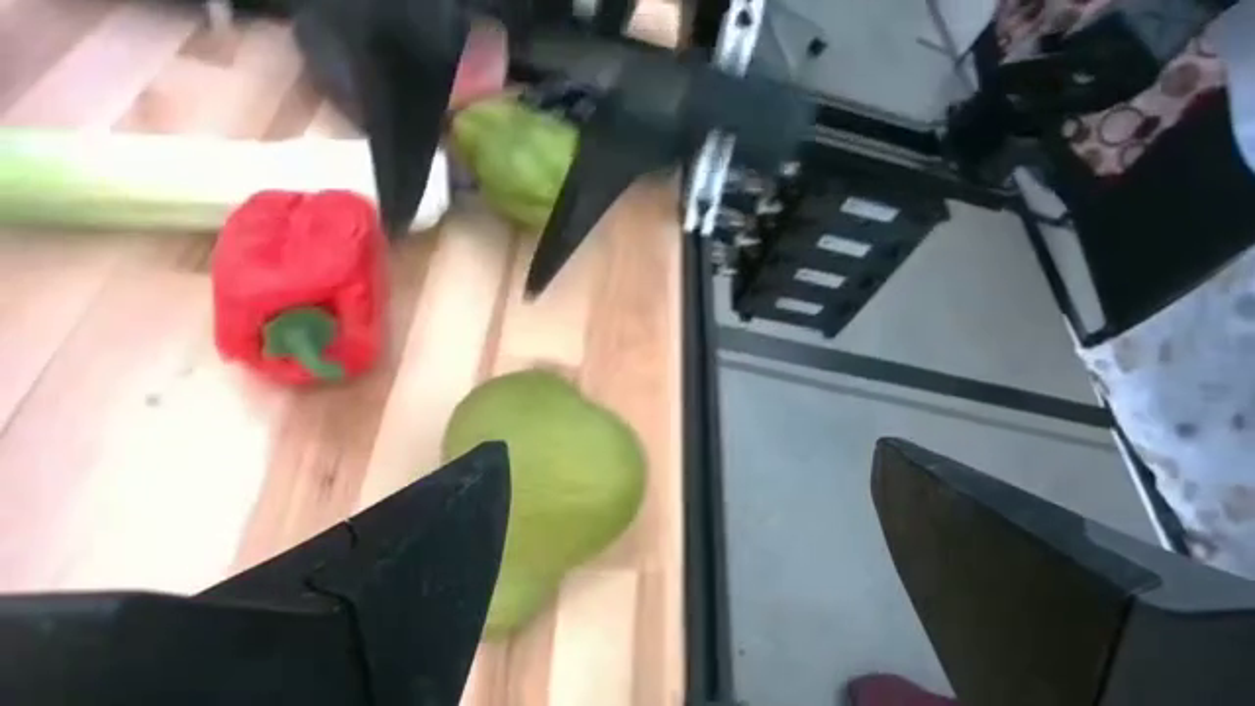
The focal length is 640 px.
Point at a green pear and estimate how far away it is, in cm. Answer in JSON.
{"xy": [577, 453], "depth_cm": 23.2}
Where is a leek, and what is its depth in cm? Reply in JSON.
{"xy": [85, 179], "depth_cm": 27.3}
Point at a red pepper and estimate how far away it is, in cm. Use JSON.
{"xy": [299, 271], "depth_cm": 24.6}
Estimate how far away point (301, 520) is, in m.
0.252
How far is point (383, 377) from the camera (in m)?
0.297
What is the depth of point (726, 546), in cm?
29.4
